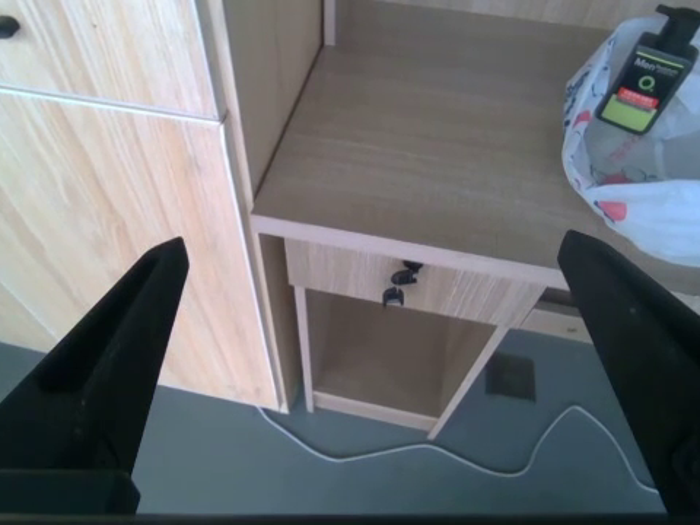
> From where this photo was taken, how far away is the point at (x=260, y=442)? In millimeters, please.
Approx. 1010 millimeters
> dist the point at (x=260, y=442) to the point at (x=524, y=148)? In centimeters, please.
Approx. 78.5 centimeters
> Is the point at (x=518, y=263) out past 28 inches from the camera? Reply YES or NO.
NO
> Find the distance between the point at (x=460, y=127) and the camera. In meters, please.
Approx. 0.580 meters
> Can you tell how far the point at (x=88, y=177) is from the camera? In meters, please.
Approx. 0.490 meters
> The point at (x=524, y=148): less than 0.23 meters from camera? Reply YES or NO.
NO
